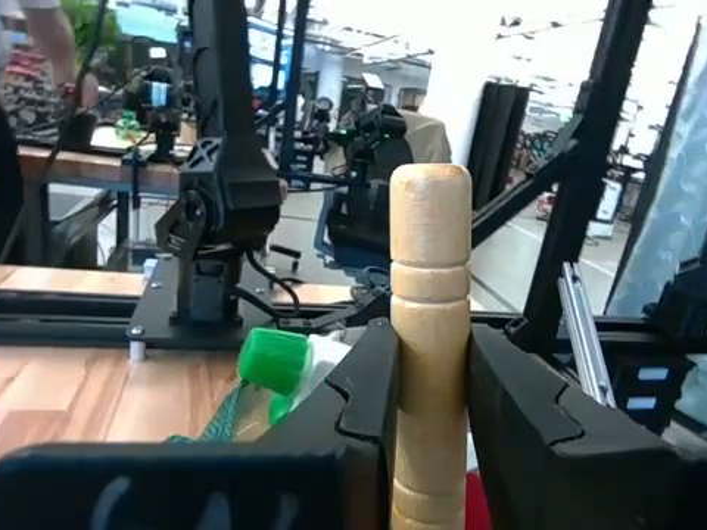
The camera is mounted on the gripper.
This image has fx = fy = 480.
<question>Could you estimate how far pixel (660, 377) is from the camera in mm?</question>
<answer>556</answer>
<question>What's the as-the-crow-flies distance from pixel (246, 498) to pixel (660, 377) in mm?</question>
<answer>657</answer>
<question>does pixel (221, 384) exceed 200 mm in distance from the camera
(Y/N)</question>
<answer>Y</answer>
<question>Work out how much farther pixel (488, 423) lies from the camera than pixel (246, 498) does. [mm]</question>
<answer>48</answer>
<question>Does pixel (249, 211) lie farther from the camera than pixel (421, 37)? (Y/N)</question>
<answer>N</answer>
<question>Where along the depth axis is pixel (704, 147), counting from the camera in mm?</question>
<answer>1274</answer>
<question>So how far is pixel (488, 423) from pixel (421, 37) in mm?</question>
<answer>3333</answer>
